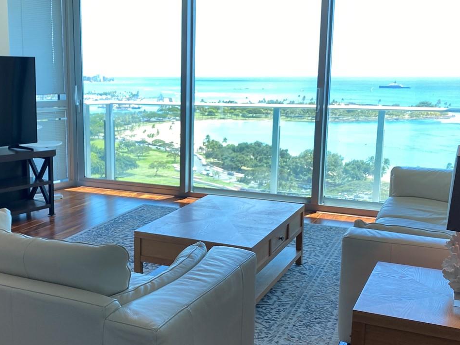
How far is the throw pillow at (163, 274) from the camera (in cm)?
204.7
